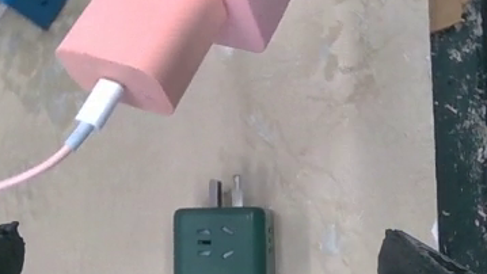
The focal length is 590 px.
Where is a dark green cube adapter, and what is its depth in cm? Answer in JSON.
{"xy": [221, 233], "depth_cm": 34.7}
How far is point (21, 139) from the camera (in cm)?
44.3
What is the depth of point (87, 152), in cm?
43.2
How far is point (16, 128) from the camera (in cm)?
44.5
